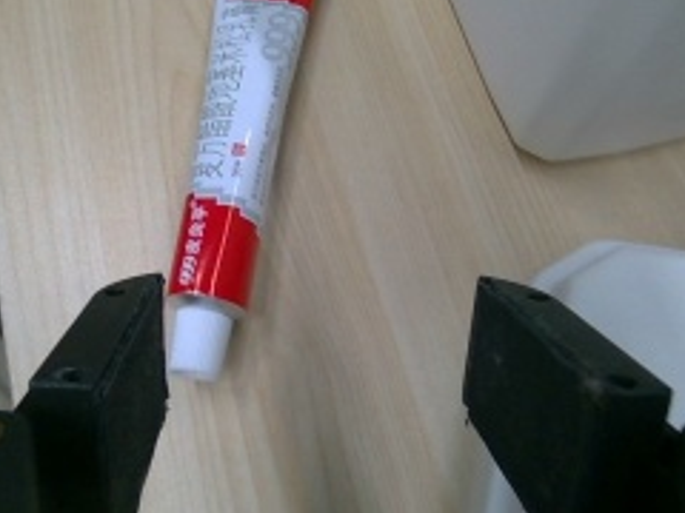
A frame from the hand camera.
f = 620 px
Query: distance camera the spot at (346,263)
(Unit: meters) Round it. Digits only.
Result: 0.18
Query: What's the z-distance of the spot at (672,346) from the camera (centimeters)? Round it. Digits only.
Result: 15
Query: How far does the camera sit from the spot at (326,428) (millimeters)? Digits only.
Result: 163
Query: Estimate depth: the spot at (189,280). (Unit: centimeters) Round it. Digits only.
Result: 15
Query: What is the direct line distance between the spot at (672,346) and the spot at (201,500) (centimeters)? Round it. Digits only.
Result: 12
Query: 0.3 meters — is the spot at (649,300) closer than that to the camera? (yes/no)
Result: Yes.
